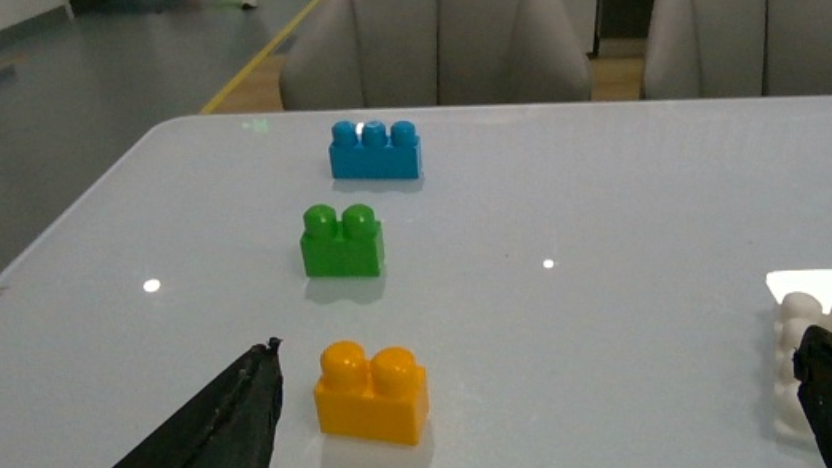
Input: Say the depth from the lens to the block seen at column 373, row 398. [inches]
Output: ~15.1 in
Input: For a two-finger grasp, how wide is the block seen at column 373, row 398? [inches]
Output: ~2.7 in
